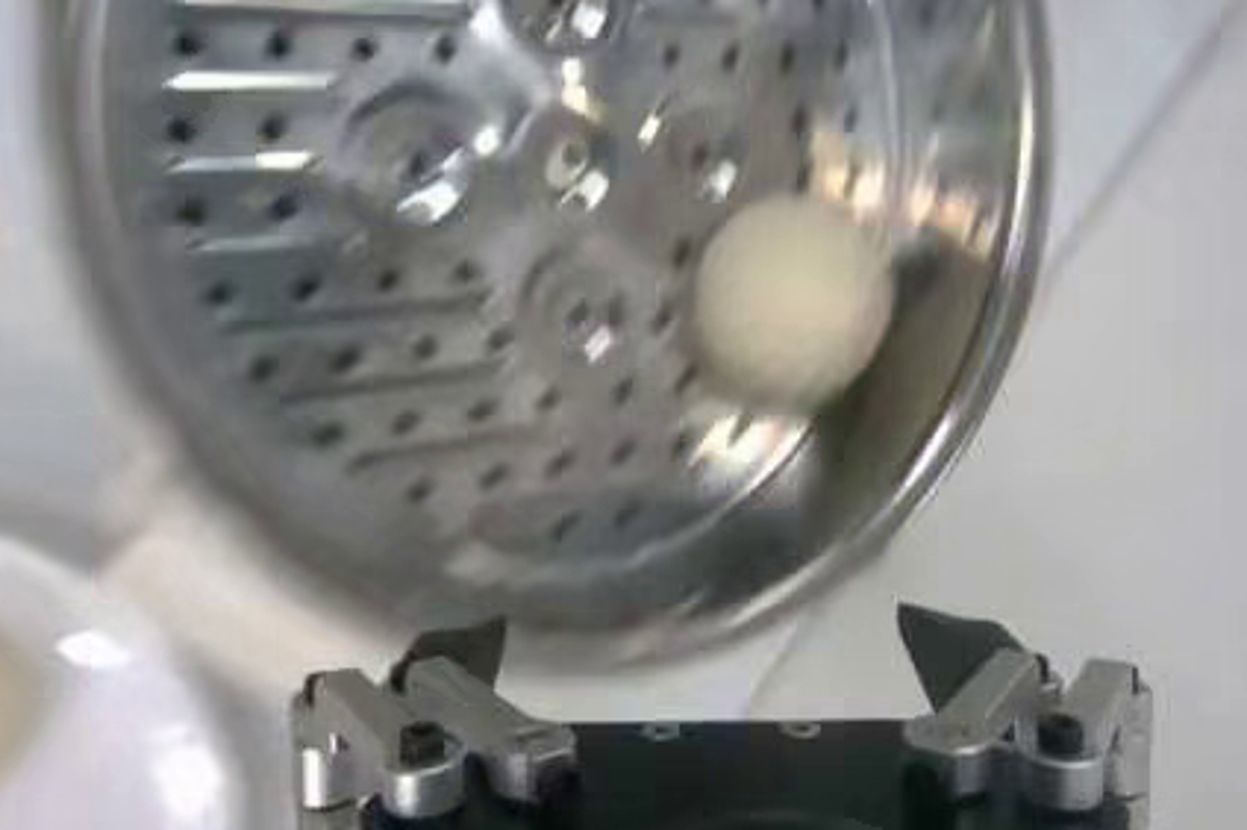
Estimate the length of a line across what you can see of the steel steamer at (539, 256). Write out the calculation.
Physical size ≈ 28.8 cm
Edges: (89, 256), (1036, 256)
Size in pixels = 1036 − 89 = 947 px
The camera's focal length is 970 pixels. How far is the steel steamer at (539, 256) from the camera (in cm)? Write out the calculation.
Depth = focal length × physical size ÷ size in pixels = 970 × 28.8 ÷ 947 = 29.5 cm
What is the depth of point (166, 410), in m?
0.27
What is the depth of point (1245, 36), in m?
0.67
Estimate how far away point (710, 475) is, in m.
0.36
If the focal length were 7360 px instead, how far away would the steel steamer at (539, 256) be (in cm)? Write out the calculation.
Depth = focal length × physical size ÷ size in pixels = 7360 × 28.8 ÷ 947 = 223.8 cm
